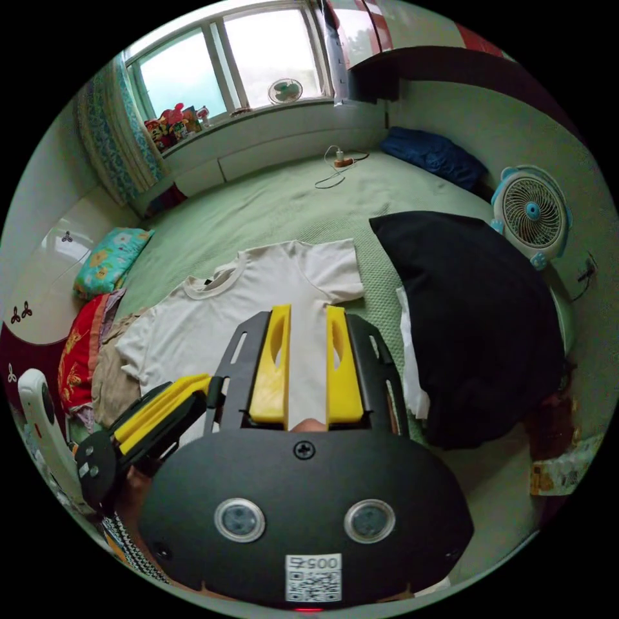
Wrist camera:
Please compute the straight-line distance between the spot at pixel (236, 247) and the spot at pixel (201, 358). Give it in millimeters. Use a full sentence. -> The actual distance between the spot at pixel (236, 247) and the spot at pixel (201, 358) is close to 361 millimeters.
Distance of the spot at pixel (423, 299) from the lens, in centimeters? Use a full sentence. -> The spot at pixel (423, 299) is at a depth of 21.0 centimeters.
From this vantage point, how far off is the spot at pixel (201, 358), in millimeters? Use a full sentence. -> The estimated depth of the spot at pixel (201, 358) from the camera is 352 millimeters.
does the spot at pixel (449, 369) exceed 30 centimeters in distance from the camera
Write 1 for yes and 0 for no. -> 0
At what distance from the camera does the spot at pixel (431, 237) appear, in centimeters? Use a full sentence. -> From the lens, the spot at pixel (431, 237) is about 25.0 centimeters away.
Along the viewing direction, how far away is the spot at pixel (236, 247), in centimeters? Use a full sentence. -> Looking through the camera, the spot at pixel (236, 247) is about 53.4 centimeters away.
